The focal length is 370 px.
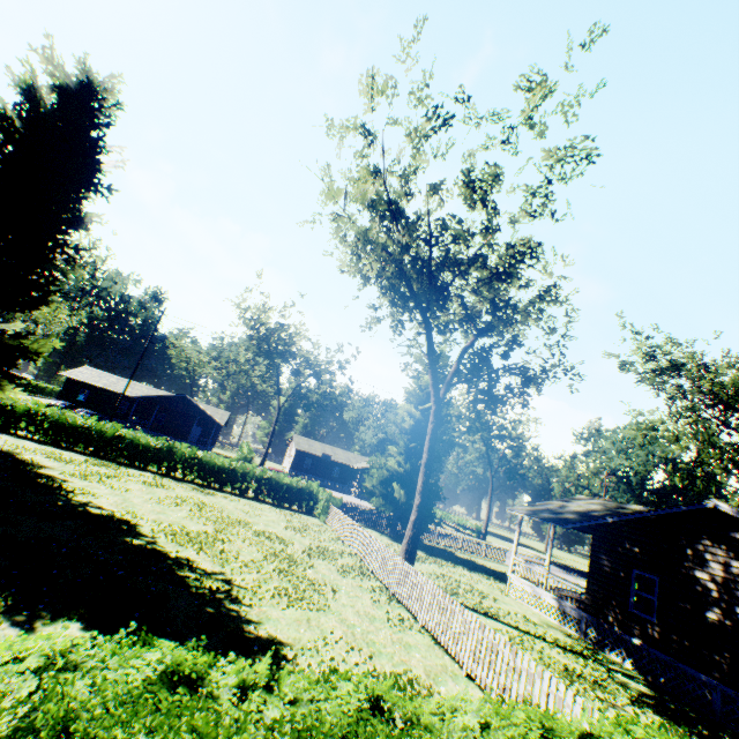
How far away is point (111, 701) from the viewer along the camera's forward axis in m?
3.09

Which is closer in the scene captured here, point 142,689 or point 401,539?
point 142,689

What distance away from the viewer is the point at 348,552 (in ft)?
62.2

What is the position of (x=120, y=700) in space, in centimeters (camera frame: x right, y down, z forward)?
(-210, 280, 312)

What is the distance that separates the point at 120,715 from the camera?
2.90 metres

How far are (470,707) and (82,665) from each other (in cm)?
416

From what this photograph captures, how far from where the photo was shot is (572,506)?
22.0 metres

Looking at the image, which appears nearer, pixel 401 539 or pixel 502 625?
pixel 502 625

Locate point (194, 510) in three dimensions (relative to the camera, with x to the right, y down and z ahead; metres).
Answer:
(-8.28, 6.69, 17.48)

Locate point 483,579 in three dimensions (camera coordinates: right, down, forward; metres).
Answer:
(7.14, 13.15, 23.19)

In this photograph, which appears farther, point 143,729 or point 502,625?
point 502,625

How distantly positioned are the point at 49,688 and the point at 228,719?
144 centimetres

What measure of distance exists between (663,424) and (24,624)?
48296 mm

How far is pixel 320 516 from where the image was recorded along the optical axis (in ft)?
83.8

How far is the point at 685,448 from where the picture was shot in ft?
109

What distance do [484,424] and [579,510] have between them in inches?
1318

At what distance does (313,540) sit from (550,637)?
11.2 m

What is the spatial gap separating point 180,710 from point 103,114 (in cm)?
2844

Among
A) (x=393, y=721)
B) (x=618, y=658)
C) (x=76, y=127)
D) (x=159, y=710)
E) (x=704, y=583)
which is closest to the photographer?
(x=159, y=710)

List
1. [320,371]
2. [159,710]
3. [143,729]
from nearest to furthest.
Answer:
[143,729]
[159,710]
[320,371]

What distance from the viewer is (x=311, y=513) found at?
2811 cm

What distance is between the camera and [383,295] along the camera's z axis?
22.0 m

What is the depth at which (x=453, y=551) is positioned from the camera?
3144 centimetres
